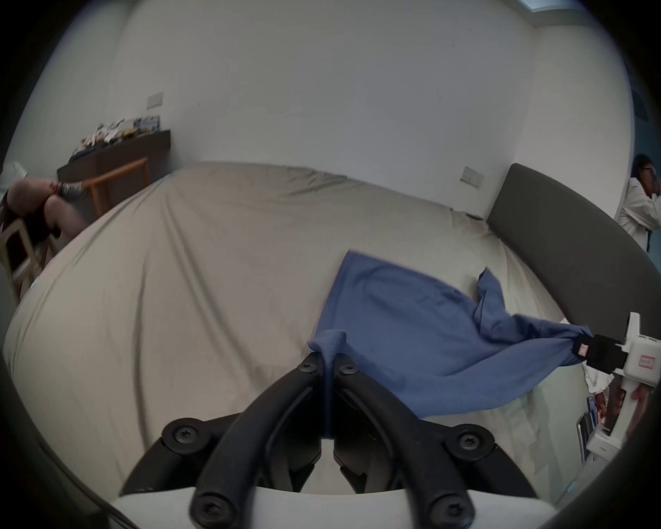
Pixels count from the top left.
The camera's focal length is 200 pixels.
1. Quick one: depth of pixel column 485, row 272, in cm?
45.2 centimetres
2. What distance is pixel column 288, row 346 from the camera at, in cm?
27.0 centimetres
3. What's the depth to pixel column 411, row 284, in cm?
42.7 centimetres
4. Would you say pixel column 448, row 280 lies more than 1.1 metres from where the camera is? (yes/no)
no
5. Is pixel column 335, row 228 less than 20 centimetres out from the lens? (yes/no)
no
